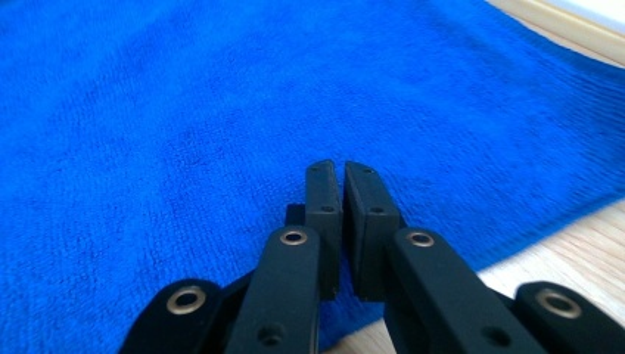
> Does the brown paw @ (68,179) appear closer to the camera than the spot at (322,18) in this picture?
brown paw not visible
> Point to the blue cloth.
(221,111)
